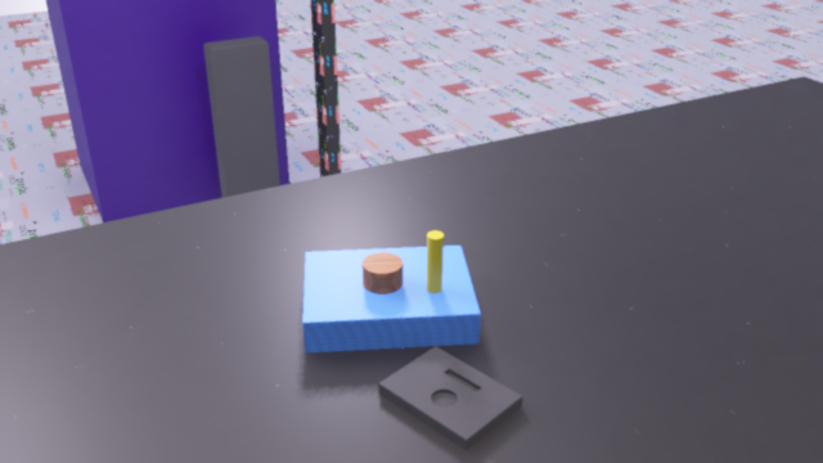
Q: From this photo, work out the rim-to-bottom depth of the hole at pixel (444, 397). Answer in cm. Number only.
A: 0.3
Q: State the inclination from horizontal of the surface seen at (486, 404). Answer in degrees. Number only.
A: 0
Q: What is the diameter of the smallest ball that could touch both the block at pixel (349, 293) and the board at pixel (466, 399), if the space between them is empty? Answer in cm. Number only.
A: 1.2
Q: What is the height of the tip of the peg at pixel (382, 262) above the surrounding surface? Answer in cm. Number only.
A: 1.9
